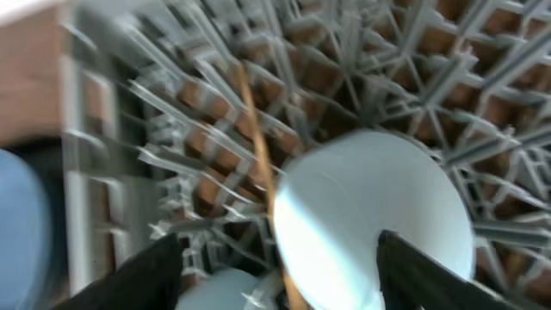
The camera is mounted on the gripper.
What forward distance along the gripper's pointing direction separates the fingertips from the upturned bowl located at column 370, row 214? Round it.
4cm
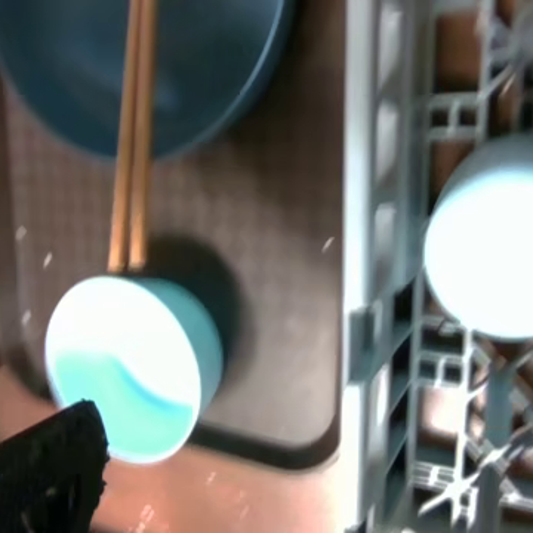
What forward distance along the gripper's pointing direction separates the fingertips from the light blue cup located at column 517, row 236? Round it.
6cm
